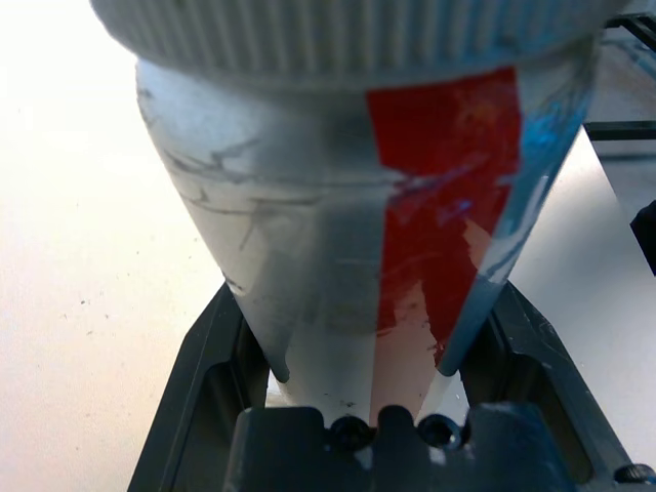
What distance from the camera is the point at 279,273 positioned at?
62 millimetres

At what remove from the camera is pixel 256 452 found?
0.059m

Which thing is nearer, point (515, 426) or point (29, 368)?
point (515, 426)

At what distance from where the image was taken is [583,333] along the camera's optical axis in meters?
0.227

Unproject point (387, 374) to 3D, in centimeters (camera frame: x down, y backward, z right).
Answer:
(2.6, -8.4, 1.2)

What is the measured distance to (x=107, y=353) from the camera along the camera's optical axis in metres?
0.216

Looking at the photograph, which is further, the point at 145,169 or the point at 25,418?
the point at 145,169

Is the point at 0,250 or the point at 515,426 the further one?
the point at 0,250

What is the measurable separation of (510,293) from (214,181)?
0.244ft

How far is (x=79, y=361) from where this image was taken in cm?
21.2

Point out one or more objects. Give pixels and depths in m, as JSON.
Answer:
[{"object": "bottle", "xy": [349, 205], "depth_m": 0.050}]

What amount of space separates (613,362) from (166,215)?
0.290 metres

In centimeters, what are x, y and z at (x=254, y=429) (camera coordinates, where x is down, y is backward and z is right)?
(2.8, -6.2, -1.1)

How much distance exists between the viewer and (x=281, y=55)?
1.61 inches

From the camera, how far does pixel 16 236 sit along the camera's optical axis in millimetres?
272

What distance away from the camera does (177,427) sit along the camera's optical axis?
7.0 centimetres

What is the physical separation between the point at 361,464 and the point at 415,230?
0.110 feet

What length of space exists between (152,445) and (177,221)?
0.235m
